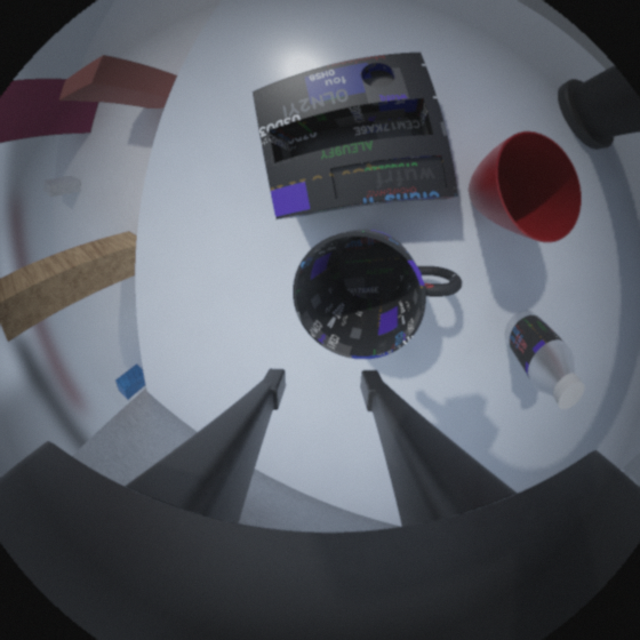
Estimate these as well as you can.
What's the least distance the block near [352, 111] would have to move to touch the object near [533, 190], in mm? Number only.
15
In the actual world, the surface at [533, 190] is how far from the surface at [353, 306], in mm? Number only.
219
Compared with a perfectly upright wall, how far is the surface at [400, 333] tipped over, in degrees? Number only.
1
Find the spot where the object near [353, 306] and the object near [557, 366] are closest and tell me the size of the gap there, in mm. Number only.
106
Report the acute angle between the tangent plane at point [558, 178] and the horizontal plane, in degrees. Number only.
87
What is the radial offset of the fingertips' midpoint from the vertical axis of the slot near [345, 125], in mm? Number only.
170
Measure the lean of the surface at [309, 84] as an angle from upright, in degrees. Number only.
90
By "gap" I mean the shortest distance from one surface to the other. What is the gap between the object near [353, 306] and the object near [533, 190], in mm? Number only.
55
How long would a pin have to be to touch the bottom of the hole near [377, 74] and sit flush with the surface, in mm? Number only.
14
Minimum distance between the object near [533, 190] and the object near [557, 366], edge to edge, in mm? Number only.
102
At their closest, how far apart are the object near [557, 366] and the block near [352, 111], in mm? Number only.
155
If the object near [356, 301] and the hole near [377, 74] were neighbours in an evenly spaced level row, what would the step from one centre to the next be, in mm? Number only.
192
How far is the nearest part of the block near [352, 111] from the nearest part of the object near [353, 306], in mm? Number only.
22
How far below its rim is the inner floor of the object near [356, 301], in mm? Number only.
102
